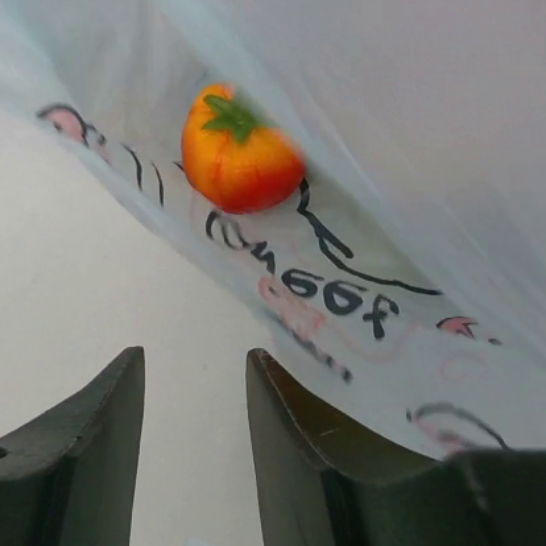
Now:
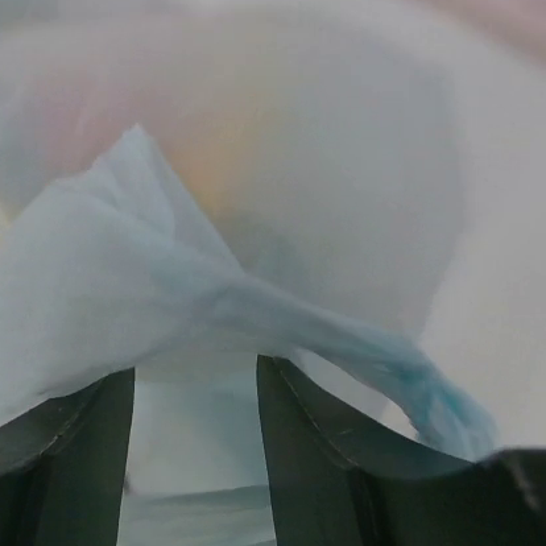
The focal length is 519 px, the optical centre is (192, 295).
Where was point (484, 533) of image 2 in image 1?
on the gripper
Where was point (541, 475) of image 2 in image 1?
on the gripper
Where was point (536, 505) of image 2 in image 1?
on the gripper
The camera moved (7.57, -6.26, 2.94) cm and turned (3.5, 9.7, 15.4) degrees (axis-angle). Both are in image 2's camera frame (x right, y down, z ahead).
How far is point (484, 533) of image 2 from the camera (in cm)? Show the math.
Same point in image 1: it moves with the camera, so can't triangulate
Depth ~ 3.8 cm
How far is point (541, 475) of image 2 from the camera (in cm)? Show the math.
Same point in image 1: it moves with the camera, so can't triangulate
Depth ~ 3.3 cm
